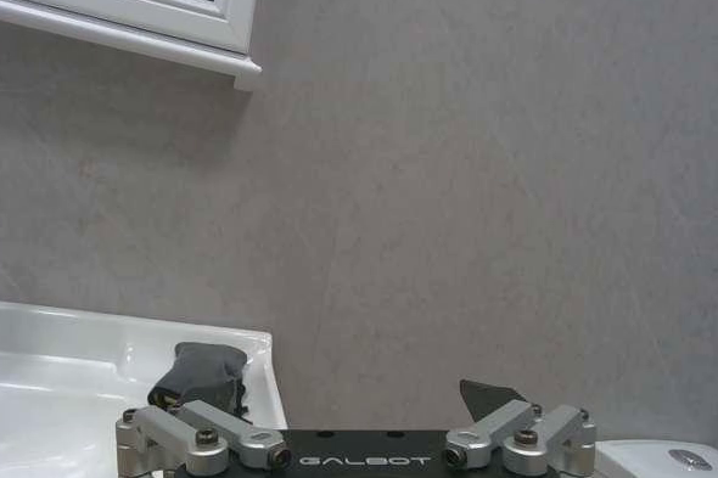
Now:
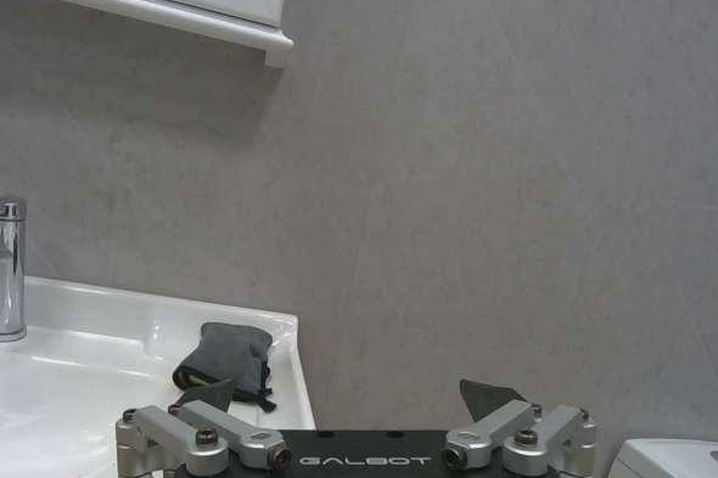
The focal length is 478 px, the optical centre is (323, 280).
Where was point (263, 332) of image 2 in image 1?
[237, 350]
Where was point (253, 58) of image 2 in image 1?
[223, 83]
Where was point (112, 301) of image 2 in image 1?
[84, 323]
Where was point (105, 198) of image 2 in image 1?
[76, 221]
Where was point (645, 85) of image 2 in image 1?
[594, 107]
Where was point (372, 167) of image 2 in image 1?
[341, 186]
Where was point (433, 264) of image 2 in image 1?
[403, 279]
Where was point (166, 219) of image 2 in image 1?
[138, 241]
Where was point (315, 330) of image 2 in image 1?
[289, 346]
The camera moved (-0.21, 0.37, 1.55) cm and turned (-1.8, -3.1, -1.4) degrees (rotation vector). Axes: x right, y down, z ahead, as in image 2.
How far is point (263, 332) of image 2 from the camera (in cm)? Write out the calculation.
Match in image 1: (237, 350)
Lens distortion: small
Corrected for the turn = (237, 350) rotated by (1.8, 3.1, 1.4) degrees = (262, 332)
Shift in x = 262 - 263 = -1 px, too small to triangulate
Estimated depth ~ 70.5 cm
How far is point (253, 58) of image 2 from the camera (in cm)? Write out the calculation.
Match in image 1: (223, 83)
Lens distortion: small
Corrected for the turn = (223, 83) rotated by (1.8, 3.1, 1.4) degrees = (254, 65)
Shift in y = 65 - 58 = 7 px, too small to triangulate
Estimated depth ~ 67.1 cm
